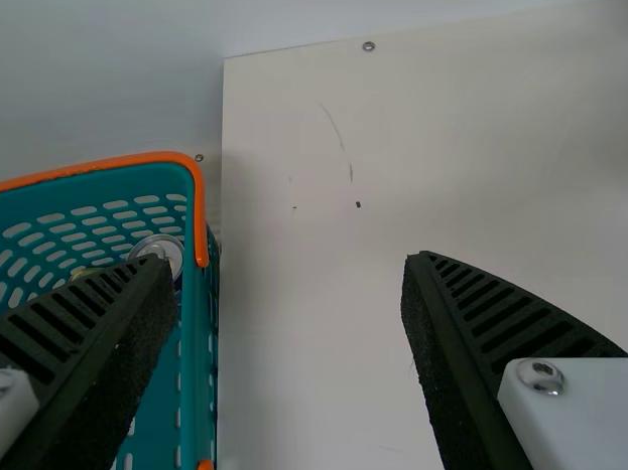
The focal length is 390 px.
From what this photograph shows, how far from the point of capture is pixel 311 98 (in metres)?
0.418

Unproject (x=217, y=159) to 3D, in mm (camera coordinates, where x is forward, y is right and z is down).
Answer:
(578, -143, -111)

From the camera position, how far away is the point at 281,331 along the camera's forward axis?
315 millimetres

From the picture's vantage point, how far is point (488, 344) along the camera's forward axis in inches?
3.09

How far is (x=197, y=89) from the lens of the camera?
1.619ft

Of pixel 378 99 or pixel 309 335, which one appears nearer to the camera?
pixel 309 335

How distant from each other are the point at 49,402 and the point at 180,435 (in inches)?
7.22

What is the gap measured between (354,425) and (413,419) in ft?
0.138

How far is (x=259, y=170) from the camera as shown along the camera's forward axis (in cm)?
38.5

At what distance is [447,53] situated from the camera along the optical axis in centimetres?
42.4

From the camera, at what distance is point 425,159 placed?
36.9cm

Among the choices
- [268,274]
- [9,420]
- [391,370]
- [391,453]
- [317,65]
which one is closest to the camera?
[9,420]

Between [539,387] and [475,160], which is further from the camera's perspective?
[475,160]

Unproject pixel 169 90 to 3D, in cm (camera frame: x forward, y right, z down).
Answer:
(49.1, -18.2, -18.3)

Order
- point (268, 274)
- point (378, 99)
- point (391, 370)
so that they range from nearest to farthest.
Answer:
point (391, 370) < point (268, 274) < point (378, 99)

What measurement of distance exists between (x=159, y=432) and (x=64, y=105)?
0.414m

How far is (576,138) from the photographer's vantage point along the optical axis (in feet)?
1.186

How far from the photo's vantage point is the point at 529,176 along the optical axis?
35.0cm

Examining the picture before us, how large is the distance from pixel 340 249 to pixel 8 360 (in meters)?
0.277

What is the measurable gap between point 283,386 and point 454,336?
240mm

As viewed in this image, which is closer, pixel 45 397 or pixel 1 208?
pixel 45 397

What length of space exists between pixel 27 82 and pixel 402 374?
0.523 meters

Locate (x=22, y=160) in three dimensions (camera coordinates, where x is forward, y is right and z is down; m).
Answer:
(0.552, -0.414, -0.106)
